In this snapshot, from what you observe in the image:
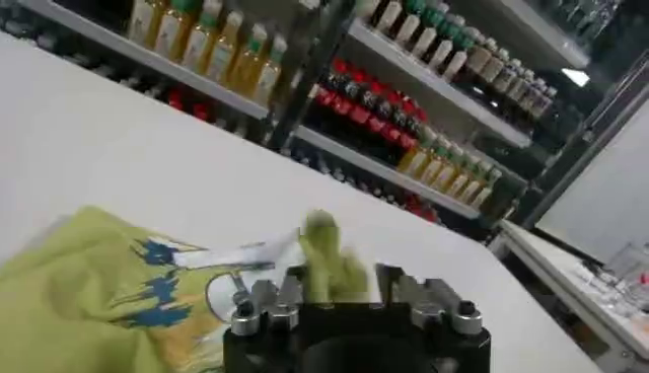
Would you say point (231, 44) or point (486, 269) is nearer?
point (486, 269)

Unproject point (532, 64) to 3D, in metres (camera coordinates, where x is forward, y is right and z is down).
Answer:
(1.472, 0.920, -0.561)

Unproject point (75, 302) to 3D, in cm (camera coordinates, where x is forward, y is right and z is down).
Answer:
(20.5, -15.5, 6.9)

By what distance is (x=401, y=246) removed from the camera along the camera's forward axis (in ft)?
1.820

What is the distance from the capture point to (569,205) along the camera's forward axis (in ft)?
7.846

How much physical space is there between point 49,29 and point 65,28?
0.041m

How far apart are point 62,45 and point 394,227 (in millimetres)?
1125

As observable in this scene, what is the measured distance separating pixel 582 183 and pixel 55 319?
2.892m

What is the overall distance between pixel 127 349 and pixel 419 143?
119.7 cm

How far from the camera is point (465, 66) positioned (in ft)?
3.891

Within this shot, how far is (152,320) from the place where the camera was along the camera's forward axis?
0.221 metres

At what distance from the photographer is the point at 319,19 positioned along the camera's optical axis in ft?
2.998

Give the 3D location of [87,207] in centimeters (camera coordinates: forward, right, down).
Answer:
(27.0, -19.3, 1.3)

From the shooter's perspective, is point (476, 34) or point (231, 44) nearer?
point (231, 44)

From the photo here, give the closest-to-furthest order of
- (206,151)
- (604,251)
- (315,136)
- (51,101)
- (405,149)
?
(51,101) → (206,151) → (315,136) → (405,149) → (604,251)

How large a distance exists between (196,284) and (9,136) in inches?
8.46

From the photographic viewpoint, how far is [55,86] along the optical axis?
0.397 m

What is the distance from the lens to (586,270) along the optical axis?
1.332 m

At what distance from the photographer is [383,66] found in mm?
1375

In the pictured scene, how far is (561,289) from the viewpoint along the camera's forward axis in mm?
1051

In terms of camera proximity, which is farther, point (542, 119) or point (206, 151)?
point (542, 119)

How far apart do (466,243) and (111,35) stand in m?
1.045

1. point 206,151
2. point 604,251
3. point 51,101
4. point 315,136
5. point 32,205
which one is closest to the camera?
point 32,205
